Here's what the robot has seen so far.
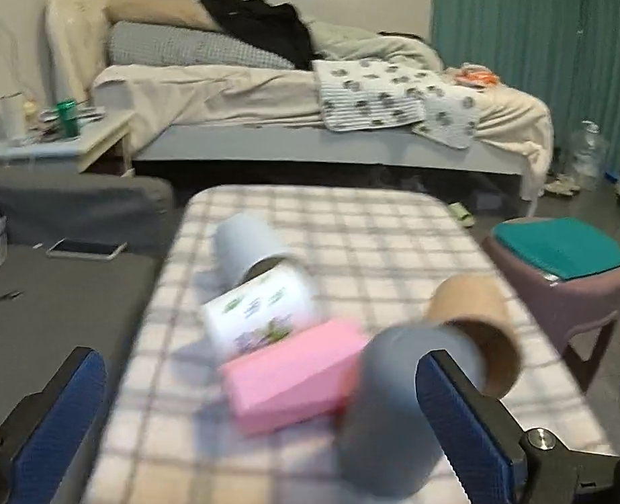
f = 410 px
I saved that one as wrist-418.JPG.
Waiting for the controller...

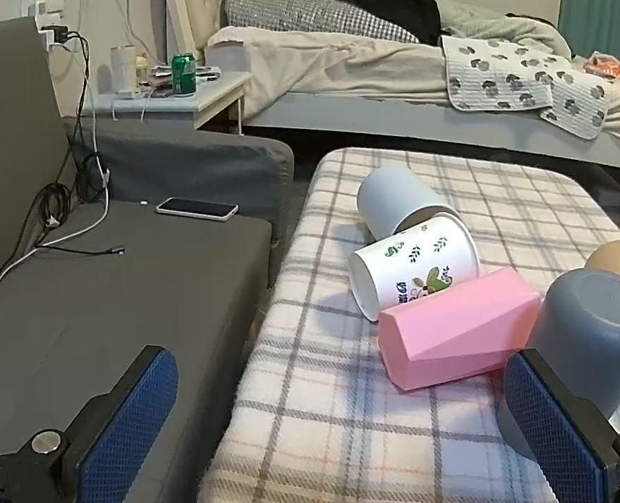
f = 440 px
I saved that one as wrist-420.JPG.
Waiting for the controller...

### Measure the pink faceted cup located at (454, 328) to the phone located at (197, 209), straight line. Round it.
Straight line: 70 cm.

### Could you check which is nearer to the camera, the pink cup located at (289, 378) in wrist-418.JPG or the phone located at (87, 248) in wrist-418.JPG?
Closer: the pink cup

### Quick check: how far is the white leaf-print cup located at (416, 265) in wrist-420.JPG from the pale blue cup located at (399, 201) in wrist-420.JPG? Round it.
Around 8 cm.

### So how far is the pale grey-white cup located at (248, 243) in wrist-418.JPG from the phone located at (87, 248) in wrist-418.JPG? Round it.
They're about 62 cm apart.

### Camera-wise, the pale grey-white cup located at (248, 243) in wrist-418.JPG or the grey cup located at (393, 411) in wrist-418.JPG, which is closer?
the grey cup

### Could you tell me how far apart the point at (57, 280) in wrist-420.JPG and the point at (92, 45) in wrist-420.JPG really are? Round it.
They're about 78 cm apart.

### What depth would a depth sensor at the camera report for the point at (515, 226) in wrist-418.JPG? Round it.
That's 70 cm.

